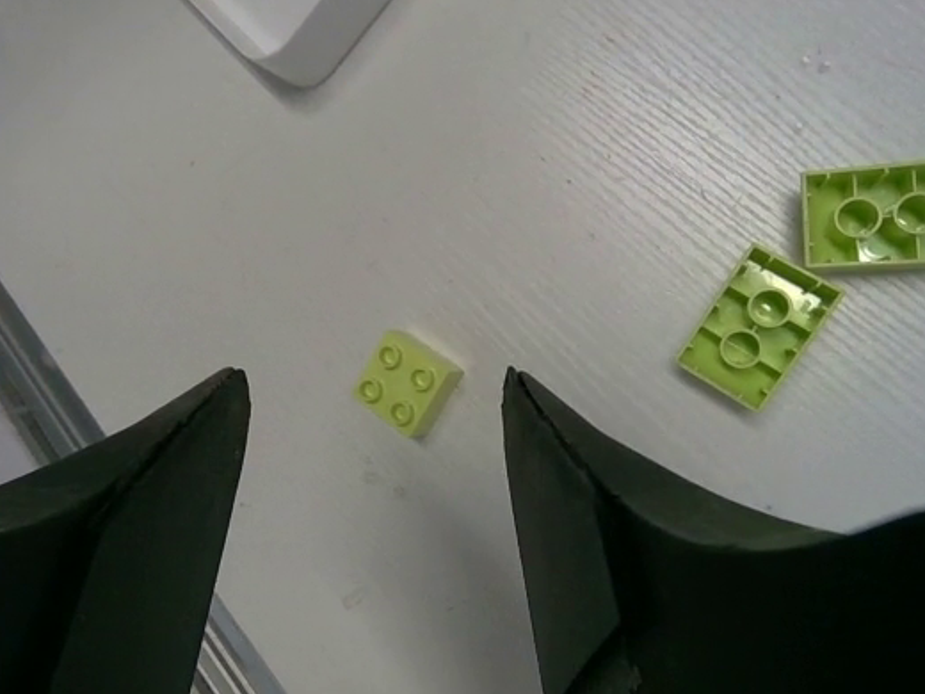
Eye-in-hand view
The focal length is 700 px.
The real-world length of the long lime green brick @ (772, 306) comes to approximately 4.7 centimeters.
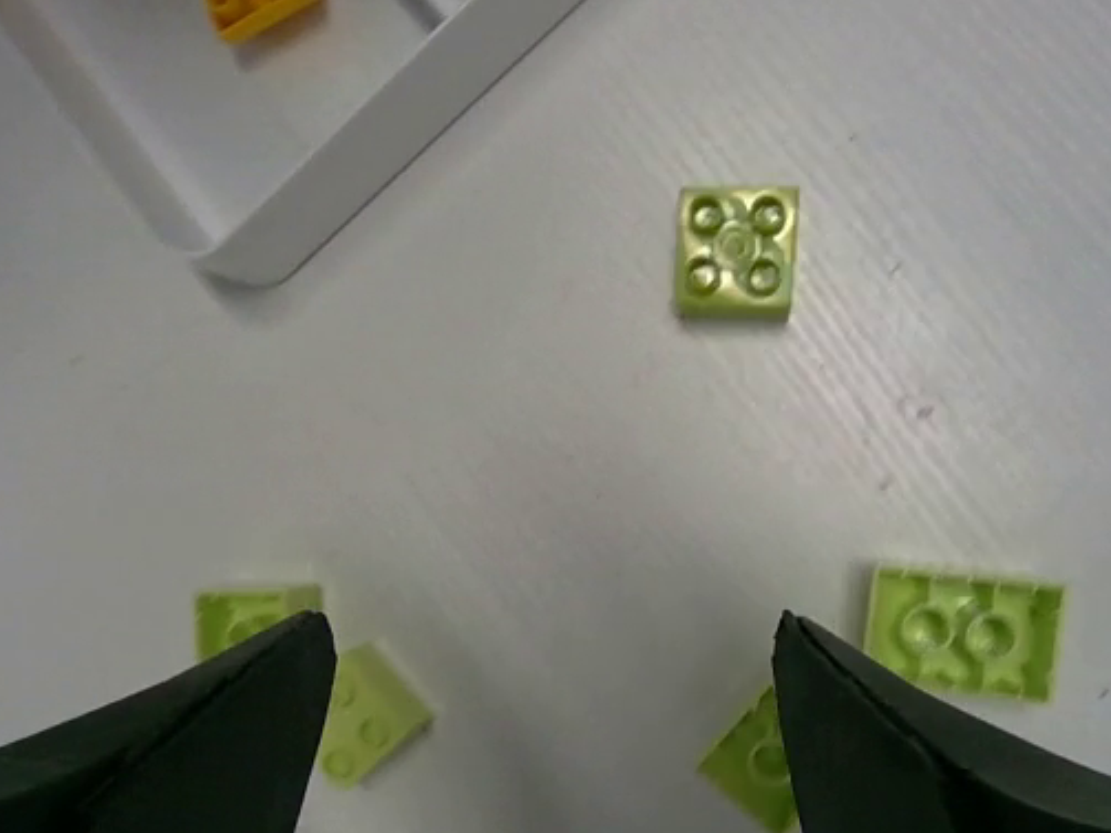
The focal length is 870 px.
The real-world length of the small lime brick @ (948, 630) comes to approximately 4.7 centimeters.
